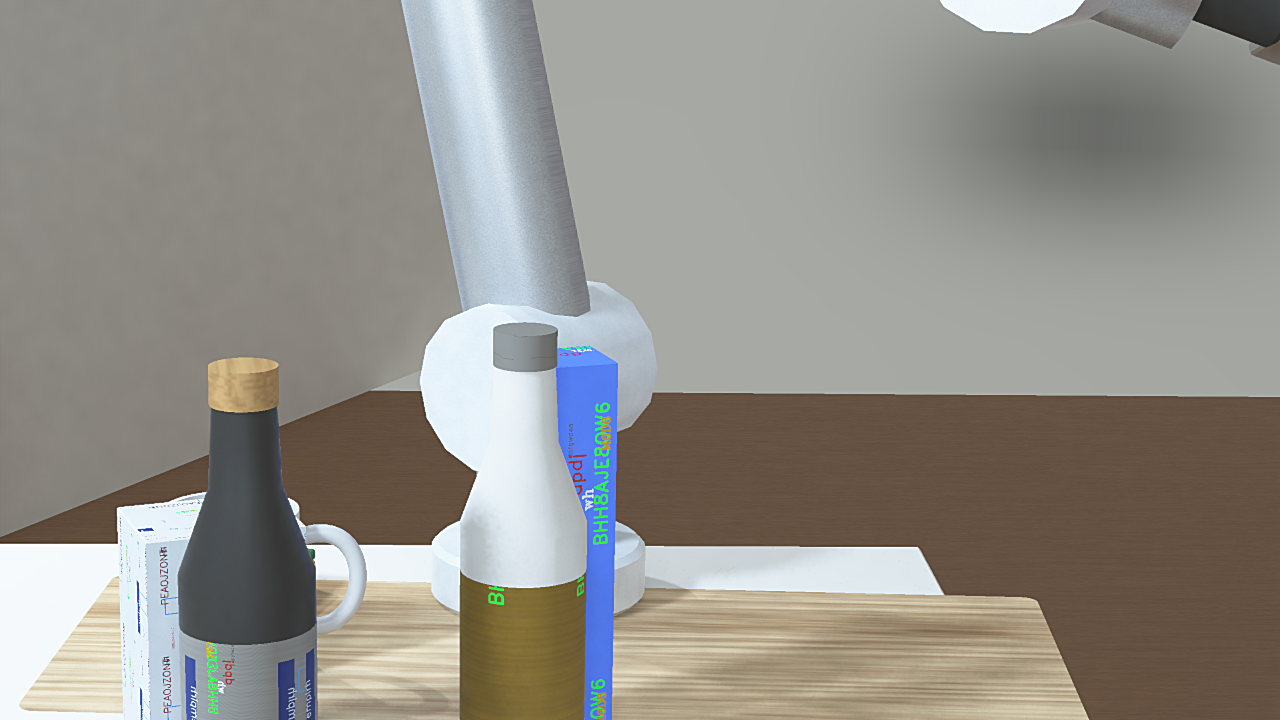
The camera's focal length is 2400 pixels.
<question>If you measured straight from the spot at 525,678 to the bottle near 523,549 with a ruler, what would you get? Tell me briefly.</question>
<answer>About 6.3 centimeters apart.</answer>
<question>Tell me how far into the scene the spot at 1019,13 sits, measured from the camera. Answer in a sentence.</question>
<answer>It's 106.4 centimeters away.</answer>
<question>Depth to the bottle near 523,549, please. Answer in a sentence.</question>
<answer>I'd say 110.5 centimeters.</answer>
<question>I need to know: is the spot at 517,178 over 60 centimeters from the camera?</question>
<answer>yes</answer>
